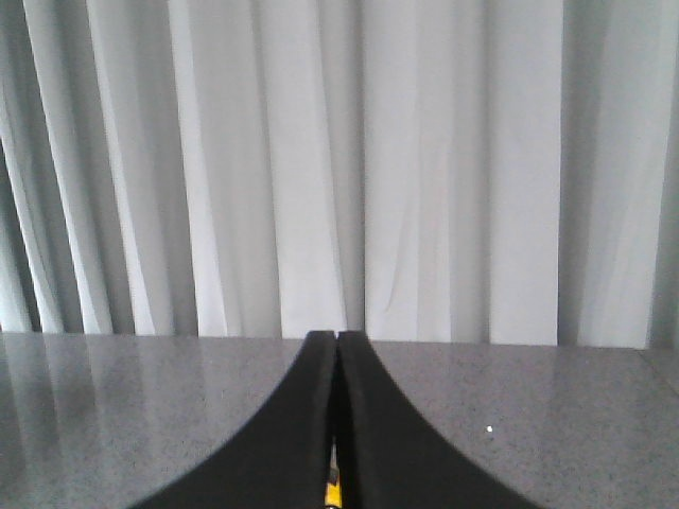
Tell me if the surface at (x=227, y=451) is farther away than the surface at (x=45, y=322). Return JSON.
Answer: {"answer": false}
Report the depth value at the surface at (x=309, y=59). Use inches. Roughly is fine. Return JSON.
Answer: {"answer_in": 27}
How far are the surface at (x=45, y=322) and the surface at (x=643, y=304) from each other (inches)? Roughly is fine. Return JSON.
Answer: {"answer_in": 36}
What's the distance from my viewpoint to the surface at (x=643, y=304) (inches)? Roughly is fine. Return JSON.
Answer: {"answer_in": 29}
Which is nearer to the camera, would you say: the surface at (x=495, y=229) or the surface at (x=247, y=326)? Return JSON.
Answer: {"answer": "surface at (x=495, y=229)"}
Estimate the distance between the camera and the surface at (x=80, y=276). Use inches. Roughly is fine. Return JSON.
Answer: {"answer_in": 32}
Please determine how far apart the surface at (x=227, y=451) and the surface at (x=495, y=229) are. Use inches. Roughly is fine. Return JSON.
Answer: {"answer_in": 27}
